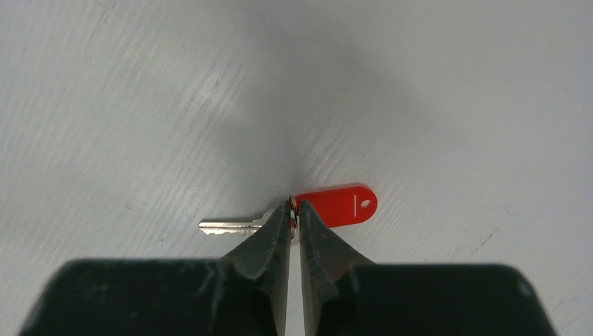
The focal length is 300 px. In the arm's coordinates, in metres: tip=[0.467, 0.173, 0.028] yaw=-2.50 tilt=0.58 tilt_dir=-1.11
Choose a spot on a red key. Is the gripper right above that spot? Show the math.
Red key: pixel (345, 203)
Going straight down, the gripper lands at: (292, 198)
Gap right in the picture ≈ 0.028 m
Gap up in the picture ≈ -0.004 m
Picture right, in the arm's axes = (cos(yaw), sin(yaw)) = (cos(-2.50), sin(-2.50)) = (-0.801, -0.598)
Picture up, in the arm's axes = (-sin(yaw), cos(yaw)) = (0.598, -0.801)
Move = gap right × picture right + gap up × picture up = 0.028 × (-0.801, -0.598) + (-0.004) × (0.598, -0.801) = (-0.025, -0.014) m
New position = tip + move = (0.467, 0.173) + (-0.025, -0.014) = (0.442, 0.159) m
Distance to move = √((-0.025)² + (-0.014)²) = 0.029 m
Lined up (within 0.02 m)? 0.029 ≥ 0.02, so no
